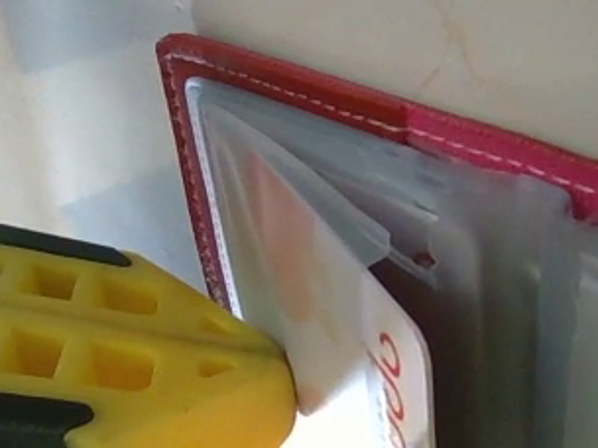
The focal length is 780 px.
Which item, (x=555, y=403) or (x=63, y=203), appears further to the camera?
(x=63, y=203)

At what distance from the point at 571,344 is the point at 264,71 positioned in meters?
0.059

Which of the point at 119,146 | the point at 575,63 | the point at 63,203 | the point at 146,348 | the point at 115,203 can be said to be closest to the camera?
the point at 575,63

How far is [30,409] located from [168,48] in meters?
0.065

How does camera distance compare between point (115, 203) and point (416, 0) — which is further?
point (115, 203)

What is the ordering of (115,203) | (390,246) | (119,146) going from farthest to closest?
1. (115,203)
2. (119,146)
3. (390,246)

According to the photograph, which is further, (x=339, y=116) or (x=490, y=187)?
(x=339, y=116)

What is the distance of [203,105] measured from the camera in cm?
12.6

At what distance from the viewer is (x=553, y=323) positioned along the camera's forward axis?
0.081 metres

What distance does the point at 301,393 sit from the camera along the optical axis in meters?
0.129

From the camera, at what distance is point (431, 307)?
0.091 m

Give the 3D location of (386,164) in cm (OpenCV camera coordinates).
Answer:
(1.1, -0.7, 9.4)

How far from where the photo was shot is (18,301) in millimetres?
126

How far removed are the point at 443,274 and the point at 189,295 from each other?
0.062 metres

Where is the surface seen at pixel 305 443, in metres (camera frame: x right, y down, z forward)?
(0.001, 0.039, 0.137)

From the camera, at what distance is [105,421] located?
106 millimetres

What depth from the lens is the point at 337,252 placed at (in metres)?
0.096

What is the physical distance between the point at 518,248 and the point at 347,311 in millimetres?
27

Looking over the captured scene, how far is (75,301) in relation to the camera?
12.9cm

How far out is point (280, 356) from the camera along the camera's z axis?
5.11 inches

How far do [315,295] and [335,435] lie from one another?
0.027 meters

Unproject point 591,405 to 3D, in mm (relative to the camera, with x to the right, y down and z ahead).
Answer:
(32, 20, 81)
